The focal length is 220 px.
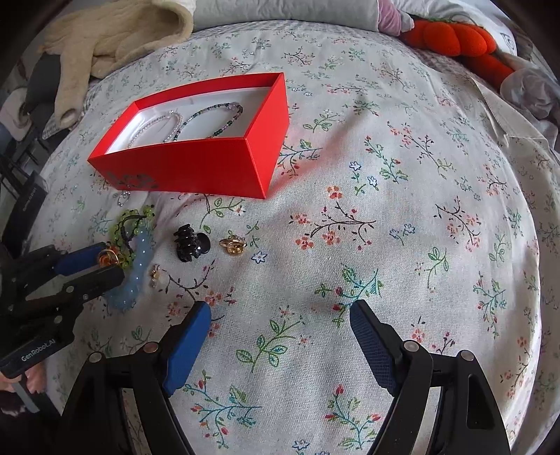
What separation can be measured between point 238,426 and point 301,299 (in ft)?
0.298

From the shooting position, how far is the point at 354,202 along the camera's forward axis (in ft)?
0.489

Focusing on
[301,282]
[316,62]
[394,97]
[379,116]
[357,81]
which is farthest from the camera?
[316,62]

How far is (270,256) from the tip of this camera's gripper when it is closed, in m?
0.033

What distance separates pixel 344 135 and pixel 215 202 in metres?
0.126

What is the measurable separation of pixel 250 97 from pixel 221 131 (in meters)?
0.051

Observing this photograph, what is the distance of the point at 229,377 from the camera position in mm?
106

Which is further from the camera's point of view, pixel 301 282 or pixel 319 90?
pixel 319 90

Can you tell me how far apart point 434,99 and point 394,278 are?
0.329m

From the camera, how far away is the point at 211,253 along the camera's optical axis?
14.2 cm

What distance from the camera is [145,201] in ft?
0.562

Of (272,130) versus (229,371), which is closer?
(229,371)

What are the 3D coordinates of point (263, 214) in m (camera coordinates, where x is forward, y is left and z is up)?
(0.151, 0.012, 0.023)

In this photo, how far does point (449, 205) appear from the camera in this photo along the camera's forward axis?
0.142 metres

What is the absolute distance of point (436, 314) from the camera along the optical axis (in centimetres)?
11.4

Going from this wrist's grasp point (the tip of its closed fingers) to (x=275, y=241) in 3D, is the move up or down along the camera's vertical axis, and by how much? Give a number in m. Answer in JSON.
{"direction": "up", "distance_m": 0.040}

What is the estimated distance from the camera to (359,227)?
0.143 m

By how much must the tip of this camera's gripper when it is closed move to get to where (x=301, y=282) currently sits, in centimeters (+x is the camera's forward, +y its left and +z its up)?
(0.2, -1.2, 1.4)

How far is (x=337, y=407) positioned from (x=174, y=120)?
10.04 inches

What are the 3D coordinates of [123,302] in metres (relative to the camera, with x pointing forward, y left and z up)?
(0.131, 0.122, -0.043)

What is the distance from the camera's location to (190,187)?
0.507ft

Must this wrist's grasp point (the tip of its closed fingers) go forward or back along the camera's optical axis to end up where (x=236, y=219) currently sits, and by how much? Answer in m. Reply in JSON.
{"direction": "forward", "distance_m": 0.021}

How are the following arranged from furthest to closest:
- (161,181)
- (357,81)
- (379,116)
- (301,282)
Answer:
1. (357,81)
2. (379,116)
3. (161,181)
4. (301,282)

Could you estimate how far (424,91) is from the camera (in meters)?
0.225

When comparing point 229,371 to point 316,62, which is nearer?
point 229,371

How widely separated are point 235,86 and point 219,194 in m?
0.100

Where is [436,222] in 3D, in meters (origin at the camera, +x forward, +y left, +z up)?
(0.138, -0.123, 0.020)
